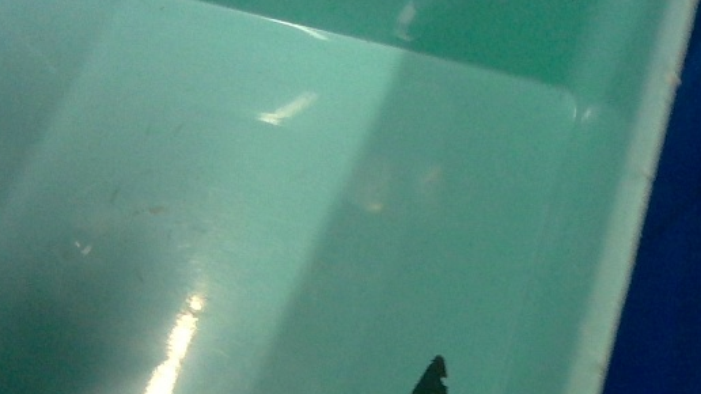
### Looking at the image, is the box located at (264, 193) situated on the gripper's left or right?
Left.

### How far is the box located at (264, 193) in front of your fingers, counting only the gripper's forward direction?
Roughly 87 mm.

